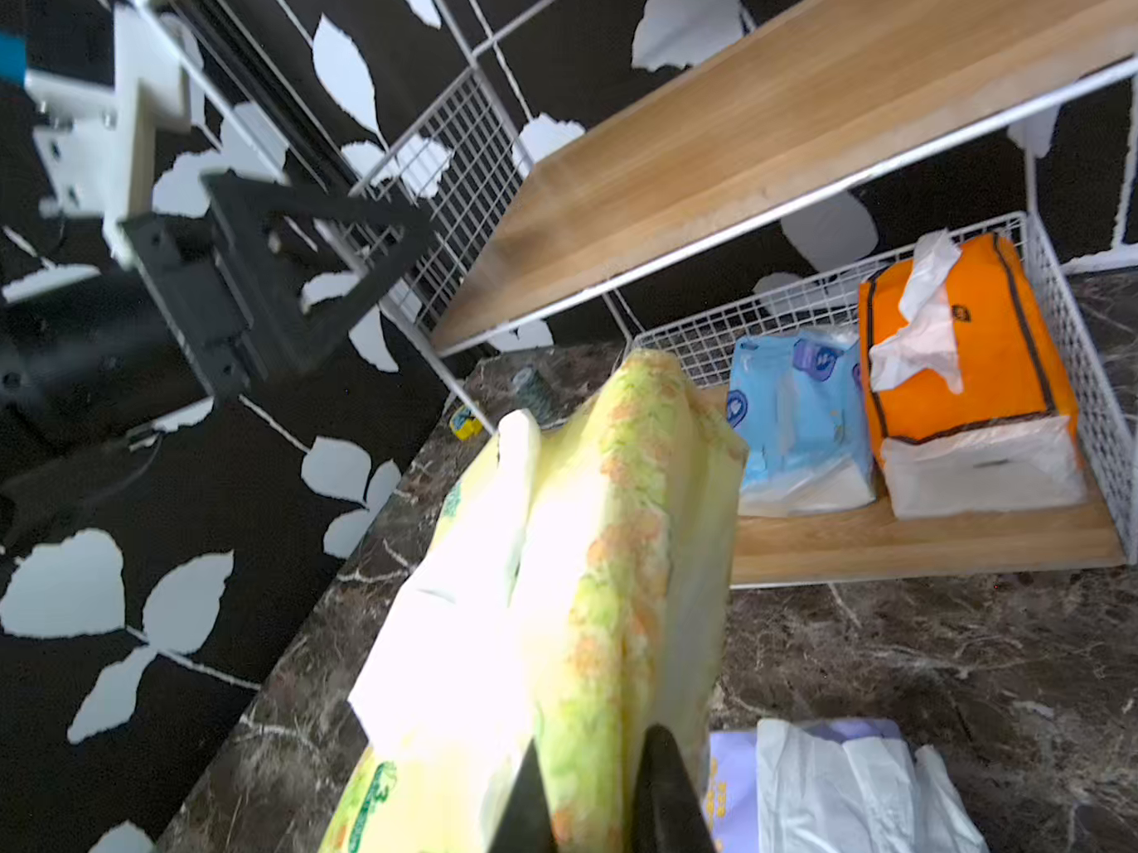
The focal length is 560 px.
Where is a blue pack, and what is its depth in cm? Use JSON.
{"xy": [797, 413], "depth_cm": 37.8}
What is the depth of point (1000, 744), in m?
0.270
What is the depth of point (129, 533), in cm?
56.1
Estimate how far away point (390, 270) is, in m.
0.210
